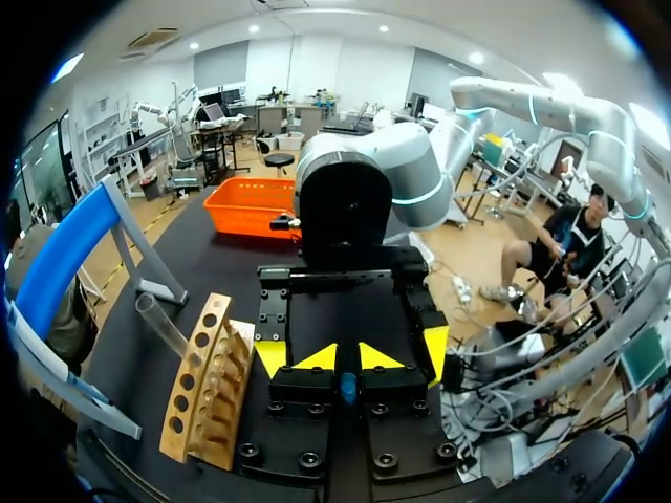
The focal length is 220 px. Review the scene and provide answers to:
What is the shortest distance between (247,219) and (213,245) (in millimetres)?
111

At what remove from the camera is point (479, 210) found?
2605mm

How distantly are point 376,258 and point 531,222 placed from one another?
4.18 metres

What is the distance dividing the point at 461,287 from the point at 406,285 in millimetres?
1559

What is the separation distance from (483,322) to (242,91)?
5.93m

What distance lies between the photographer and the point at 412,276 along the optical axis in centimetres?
17.3

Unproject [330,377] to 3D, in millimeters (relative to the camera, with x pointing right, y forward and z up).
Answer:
(-7, 81, -47)

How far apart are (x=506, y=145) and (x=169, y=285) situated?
4.28 metres

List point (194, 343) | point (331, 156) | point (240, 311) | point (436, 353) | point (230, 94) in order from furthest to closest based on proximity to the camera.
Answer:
point (230, 94) > point (240, 311) > point (194, 343) > point (331, 156) > point (436, 353)

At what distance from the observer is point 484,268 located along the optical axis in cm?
174.1

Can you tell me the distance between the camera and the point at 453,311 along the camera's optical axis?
135.8 cm

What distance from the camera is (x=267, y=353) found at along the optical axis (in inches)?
4.69

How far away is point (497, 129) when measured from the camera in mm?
3741

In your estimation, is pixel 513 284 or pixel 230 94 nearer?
pixel 513 284

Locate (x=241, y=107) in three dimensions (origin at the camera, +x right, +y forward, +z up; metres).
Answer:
(-2.325, 3.626, 3.434)

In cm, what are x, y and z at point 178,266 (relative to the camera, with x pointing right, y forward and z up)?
(-38.3, 40.2, -0.9)

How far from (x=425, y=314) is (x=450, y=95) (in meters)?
5.67

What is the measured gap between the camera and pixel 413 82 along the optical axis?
352.0 centimetres

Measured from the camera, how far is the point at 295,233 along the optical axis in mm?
497

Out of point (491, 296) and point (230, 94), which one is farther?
point (230, 94)

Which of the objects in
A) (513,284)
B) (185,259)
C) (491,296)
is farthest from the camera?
(513,284)

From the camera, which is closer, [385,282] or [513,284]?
[385,282]

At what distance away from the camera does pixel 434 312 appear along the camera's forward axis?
0.15m
